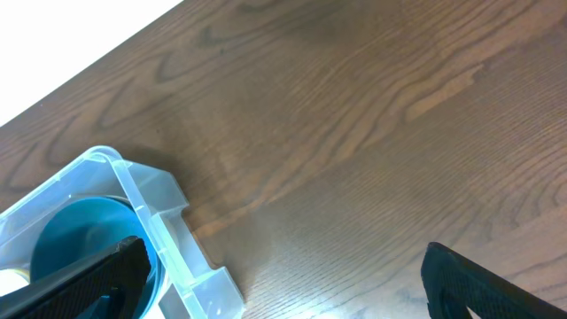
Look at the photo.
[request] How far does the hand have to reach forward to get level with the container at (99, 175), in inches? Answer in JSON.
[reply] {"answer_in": 9.3}
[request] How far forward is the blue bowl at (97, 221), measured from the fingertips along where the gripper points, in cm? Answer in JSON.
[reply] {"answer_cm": 24.5}
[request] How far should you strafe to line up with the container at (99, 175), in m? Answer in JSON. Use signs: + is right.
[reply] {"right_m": -0.225}
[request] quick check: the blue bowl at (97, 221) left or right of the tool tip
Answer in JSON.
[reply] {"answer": "left"}
